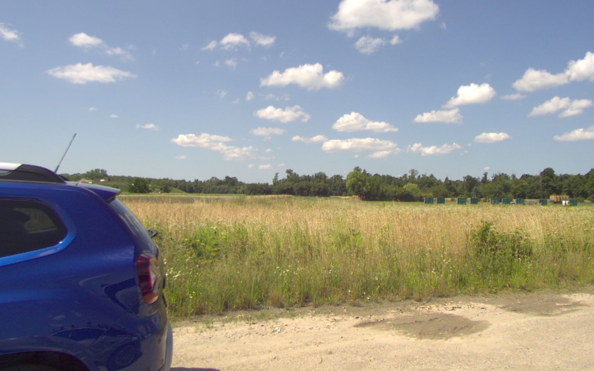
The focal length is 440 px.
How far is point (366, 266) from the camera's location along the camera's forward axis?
23.8 feet

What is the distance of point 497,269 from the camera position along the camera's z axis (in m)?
8.24

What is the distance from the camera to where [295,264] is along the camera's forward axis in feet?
22.8

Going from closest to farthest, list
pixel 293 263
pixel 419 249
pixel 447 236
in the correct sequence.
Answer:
pixel 293 263 < pixel 447 236 < pixel 419 249

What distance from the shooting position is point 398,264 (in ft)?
24.6

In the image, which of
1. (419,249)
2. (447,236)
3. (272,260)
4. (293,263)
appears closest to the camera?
(293,263)

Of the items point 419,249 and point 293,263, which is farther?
point 419,249

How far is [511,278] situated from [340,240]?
10.4 ft

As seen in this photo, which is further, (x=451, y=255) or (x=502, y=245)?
(x=502, y=245)

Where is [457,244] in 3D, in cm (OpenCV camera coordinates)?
(302, 107, 831)

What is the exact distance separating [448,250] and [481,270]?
2.59ft

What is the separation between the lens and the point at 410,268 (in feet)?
25.8

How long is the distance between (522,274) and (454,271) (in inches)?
52.5

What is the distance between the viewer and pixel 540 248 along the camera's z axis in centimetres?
993

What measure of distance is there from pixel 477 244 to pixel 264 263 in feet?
13.4

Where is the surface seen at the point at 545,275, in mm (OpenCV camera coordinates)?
(4677, 1623, 8301)

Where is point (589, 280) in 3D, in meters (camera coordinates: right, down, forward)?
(5.52, 1.72, 8.35)

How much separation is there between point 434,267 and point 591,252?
4556mm

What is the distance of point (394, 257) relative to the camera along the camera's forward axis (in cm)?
789

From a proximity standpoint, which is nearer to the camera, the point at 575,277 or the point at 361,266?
the point at 361,266

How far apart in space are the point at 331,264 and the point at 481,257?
3430mm

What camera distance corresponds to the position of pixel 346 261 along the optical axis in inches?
289

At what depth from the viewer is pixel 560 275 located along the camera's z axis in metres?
8.49
